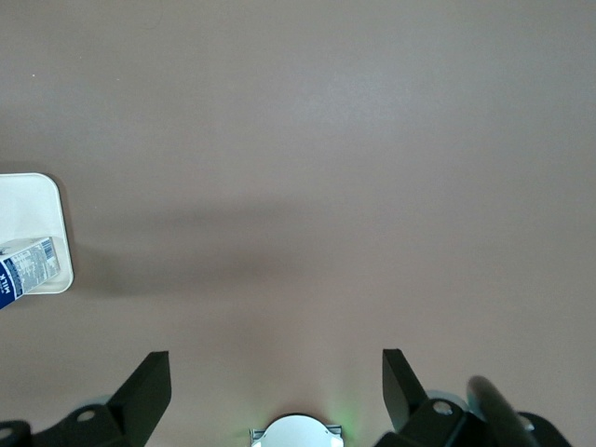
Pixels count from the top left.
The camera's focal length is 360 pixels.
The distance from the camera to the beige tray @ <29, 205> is 0.625 metres.
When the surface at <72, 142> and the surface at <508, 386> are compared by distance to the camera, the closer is the surface at <72, 142>.
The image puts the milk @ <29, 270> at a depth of 0.575 metres.
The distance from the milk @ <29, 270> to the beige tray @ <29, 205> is 0.125 metres.
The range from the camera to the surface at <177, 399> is 0.719 metres.
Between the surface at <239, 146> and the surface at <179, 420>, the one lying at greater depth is the surface at <179, 420>.
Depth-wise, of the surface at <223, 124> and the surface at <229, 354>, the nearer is the surface at <223, 124>.
